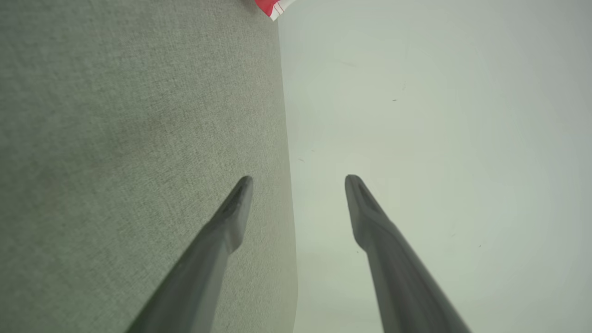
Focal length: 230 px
Any idea how far point x=253, y=103 is from point x=517, y=96?
[A] 27.4cm
[B] 57.2cm
[B]
What's the range from the camera to point x=49, y=188?
[A] 14.0cm
[B] 8.9cm
[B]
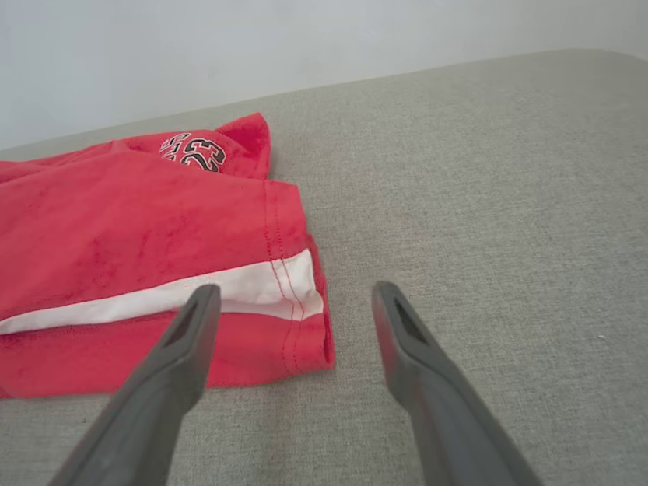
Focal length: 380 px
Any idea how far point x=252, y=61 is from point x=590, y=347?
[A] 57.7cm
[B] 18.6cm
[C] 32.8cm
[D] 101.4cm
[A]
What's the range from the camera to point x=75, y=65?
[A] 35.8cm
[B] 95.0cm
[C] 22.0cm
[D] 58.4cm
[D]
